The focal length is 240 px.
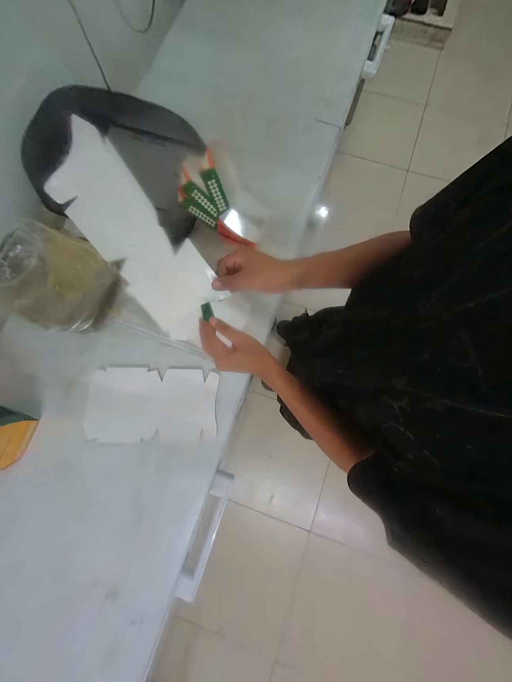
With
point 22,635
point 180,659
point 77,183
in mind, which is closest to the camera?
point 77,183

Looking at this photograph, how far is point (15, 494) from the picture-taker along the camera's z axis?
55.6cm

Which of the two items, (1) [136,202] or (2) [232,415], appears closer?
(1) [136,202]

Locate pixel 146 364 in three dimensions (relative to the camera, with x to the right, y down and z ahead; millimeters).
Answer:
(-285, 60, 614)

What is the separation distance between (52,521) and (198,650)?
4.420 ft

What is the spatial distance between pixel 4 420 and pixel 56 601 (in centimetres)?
38.9

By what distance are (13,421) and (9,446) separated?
0.200 ft

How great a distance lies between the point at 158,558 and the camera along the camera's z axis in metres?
0.562

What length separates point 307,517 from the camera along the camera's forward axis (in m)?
1.336

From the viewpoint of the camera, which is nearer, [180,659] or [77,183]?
[77,183]

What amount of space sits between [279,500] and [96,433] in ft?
3.887

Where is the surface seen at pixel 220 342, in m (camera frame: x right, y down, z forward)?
(-0.057, 0.002, 0.382)

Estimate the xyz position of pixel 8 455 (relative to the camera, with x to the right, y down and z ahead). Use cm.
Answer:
(-54.8, 25.3, 52.4)

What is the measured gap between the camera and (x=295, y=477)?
1.385 m

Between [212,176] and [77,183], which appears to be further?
[212,176]

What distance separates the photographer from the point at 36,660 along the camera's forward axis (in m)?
0.452

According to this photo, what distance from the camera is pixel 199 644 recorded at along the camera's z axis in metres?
1.216

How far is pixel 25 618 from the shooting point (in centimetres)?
46.5

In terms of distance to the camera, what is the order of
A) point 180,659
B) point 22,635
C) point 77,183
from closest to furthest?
point 77,183 < point 22,635 < point 180,659

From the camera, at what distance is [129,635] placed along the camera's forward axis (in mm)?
512

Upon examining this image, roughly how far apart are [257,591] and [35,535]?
1410mm

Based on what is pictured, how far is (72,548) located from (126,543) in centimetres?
11.2

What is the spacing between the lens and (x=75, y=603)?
499 millimetres
